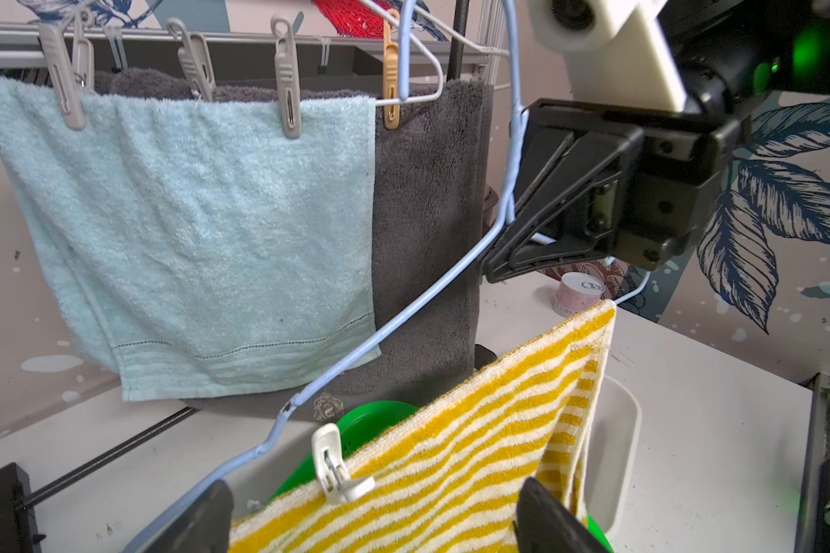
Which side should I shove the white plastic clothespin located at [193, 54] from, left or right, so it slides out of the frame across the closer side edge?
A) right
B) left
A)

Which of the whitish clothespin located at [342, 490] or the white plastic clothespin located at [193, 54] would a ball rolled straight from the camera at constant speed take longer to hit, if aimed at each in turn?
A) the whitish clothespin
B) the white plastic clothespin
B)

